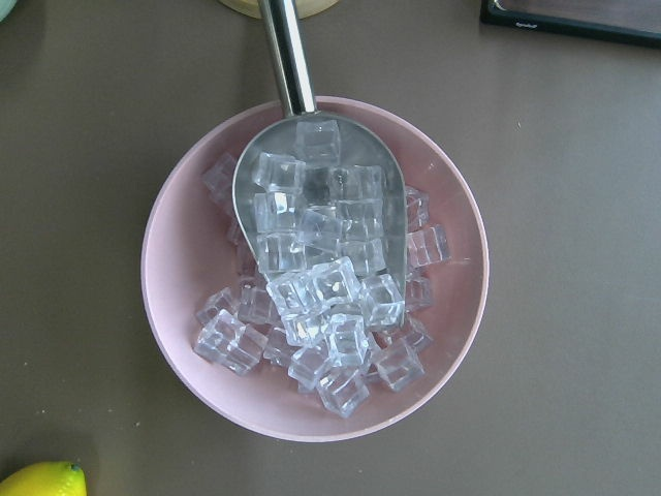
**Question:** farther from camera: point <436, 359> than point <74, 305>? Answer yes or no.
**Answer:** no

**Question:** What is the distance between the camera and point <478, 306> (meters)? Round it. Number only.
**Answer:** 0.28

**Question:** What is the range offset of point <4, 440> behind point <397, 279> (meters)? Round it. Number only.
**Answer:** 0.08

**Question:** the depth at point <226, 195> (meters)? Round it. Number only.
**Answer:** 0.30

**Question:** distance from camera to point <392, 396> (meters)? Round it. Number only.
**Answer:** 0.29

**Question:** How far do you reckon point <4, 440> is from point <478, 306> (meters)? Round it. Number only.
**Answer:** 0.37

